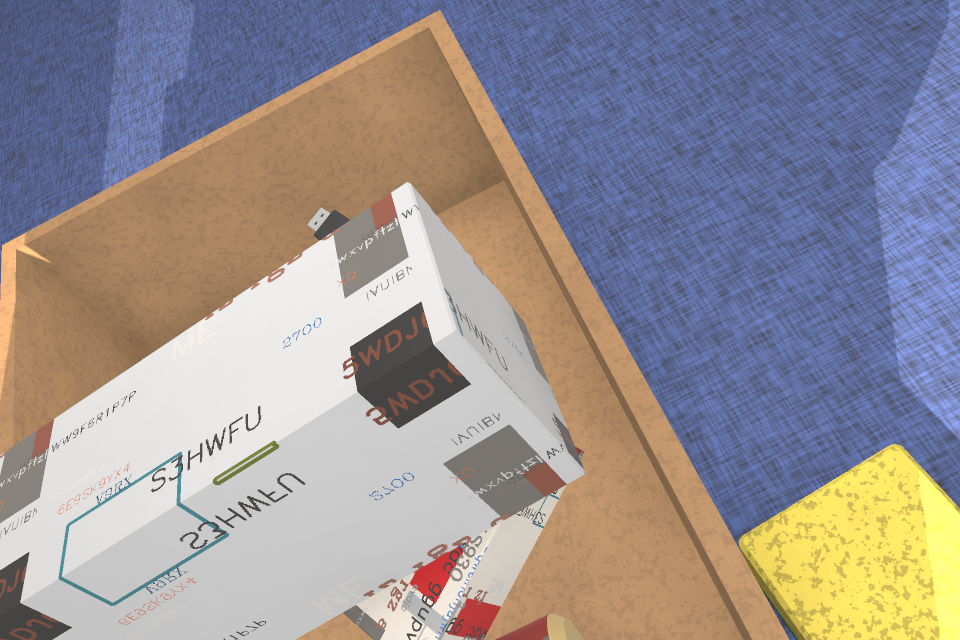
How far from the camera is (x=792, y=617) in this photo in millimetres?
336

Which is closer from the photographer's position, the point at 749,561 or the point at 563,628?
the point at 563,628

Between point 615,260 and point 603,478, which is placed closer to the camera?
point 603,478

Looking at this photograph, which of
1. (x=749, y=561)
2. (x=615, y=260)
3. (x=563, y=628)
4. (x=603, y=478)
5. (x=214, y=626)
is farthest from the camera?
(x=615, y=260)

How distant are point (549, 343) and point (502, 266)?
6.2cm

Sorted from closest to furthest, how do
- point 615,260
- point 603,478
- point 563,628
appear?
1. point 563,628
2. point 603,478
3. point 615,260

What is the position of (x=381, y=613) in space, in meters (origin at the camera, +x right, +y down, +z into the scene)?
(-0.034, 0.102, 0.318)

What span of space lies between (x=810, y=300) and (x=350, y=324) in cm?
25.9

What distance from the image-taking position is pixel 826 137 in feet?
1.60

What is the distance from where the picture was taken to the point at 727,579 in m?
0.26

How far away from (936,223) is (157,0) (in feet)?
2.24

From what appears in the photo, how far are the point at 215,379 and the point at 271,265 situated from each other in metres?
0.26

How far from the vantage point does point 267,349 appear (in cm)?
28.3

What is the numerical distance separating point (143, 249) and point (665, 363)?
0.29 meters

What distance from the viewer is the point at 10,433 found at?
40.1 cm

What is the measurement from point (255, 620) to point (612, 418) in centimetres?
19.9

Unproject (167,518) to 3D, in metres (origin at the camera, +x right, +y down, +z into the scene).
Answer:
(-0.089, 0.057, 0.262)

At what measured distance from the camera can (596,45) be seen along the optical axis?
0.59 meters

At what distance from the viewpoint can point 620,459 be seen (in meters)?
0.42

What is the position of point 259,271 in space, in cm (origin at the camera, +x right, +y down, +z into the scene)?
(-13.0, -2.9, 54.0)

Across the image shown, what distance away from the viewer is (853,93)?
0.50 metres

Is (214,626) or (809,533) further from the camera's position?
(809,533)

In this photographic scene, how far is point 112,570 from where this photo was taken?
0.27 m
